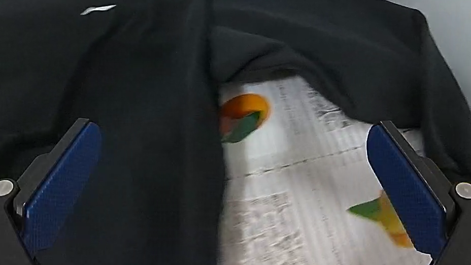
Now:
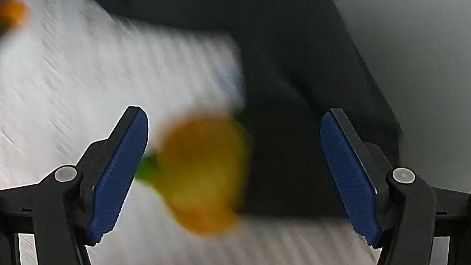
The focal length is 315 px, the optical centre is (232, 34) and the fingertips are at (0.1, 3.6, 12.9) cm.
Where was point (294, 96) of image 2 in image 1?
[456, 168]
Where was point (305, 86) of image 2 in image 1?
[459, 161]
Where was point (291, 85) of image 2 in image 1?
[453, 161]
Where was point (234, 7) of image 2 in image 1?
[413, 106]
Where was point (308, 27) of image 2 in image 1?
[456, 121]
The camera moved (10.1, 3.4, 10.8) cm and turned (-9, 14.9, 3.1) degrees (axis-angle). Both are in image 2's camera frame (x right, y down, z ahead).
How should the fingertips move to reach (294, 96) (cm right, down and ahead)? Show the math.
In image 1: (456, 168)
Lens distortion: too large to triangulate
Estimated depth ≈ 16.0 cm
Right of the camera = (x - centre x) · depth / focal length = (294 - 232) · 16.0 / 315 = 3.1 cm
Down from the camera = (y - centre y) · depth / focal length = (96 - 34) · 16.0 / 315 = 3.1 cm
Offset = (right, down, depth) - fingertips = (3.1, 3.1, 16.0) - (0.1, 3.6, 12.9) = (3.0, -0.5, 3.1) cm
Would closing now pinch that exact spot? no
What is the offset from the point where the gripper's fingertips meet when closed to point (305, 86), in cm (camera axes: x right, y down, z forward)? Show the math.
In image 1: (459, 161)
Lens distortion: too large to triangulate
Estimated depth ≈ 16.5 cm
Right of the camera = (x - centre x) · depth / focal length = (305 - 232) · 16.5 / 315 = 3.8 cm
Down from the camera = (y - centre y) · depth / focal length = (86 - 34) · 16.5 / 315 = 2.7 cm
Offset = (right, down, depth) - fingertips = (3.8, 2.7, 16.5) - (0.1, 3.6, 12.9) = (3.7, -0.9, 3.6) cm
Would closing now pinch that exact spot? no
